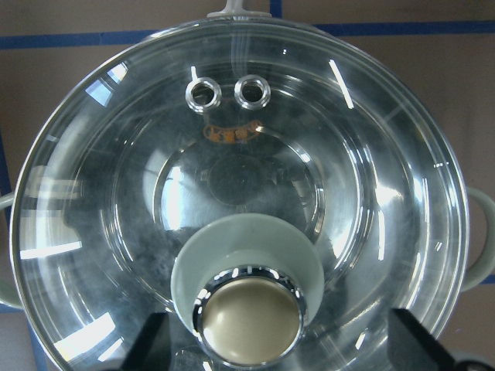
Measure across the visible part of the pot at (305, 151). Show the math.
Real size ≈ 22.2 cm
Edge pixels: (16, 187), (465, 187)
Size in the image = 465 - 16 = 449 px
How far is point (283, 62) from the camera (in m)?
0.182
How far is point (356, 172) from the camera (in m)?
0.242
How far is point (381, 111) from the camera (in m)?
0.186
